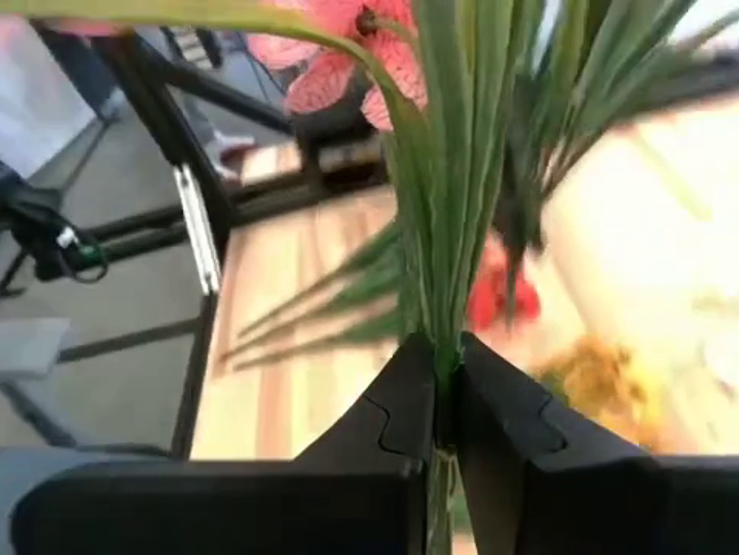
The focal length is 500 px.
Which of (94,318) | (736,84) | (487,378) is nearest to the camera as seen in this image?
(487,378)

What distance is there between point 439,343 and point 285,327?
446mm

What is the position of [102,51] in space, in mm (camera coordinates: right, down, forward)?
(-269, -228, 518)

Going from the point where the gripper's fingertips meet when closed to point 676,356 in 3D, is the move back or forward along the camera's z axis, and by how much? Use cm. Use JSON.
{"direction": "forward", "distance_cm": 27.5}

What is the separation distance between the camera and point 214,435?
46.5cm

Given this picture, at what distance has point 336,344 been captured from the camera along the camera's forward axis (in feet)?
1.630

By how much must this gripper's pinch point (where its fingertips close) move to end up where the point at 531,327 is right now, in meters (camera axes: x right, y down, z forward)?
(0.129, 0.028, 0.335)

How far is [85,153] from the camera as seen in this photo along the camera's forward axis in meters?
3.227

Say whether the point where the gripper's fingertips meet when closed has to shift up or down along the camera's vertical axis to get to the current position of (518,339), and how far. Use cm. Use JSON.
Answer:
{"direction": "down", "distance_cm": 3.8}

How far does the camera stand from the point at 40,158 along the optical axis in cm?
307.5

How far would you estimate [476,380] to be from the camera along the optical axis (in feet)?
0.263

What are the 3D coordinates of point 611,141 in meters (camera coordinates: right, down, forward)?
(0.296, -0.166, 0.588)

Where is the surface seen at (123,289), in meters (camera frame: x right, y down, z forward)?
(-1.030, 0.048, 2.170)

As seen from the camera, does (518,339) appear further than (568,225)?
No

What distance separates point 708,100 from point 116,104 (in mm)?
3685

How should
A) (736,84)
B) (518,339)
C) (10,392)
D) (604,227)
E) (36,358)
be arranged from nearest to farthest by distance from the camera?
1. (518,339)
2. (604,227)
3. (736,84)
4. (36,358)
5. (10,392)

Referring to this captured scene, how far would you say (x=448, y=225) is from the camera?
0.096 metres

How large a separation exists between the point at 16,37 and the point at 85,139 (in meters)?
0.632

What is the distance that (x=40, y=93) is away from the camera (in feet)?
10.139

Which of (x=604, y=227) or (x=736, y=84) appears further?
(x=736, y=84)

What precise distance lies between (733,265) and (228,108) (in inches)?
21.14

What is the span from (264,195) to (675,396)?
543 mm

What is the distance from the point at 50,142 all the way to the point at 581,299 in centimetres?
352.6

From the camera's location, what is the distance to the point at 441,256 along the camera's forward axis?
0.320ft

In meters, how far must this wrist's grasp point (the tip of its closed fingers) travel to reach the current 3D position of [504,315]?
0.355

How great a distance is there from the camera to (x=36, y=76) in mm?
3062

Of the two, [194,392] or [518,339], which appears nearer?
[518,339]
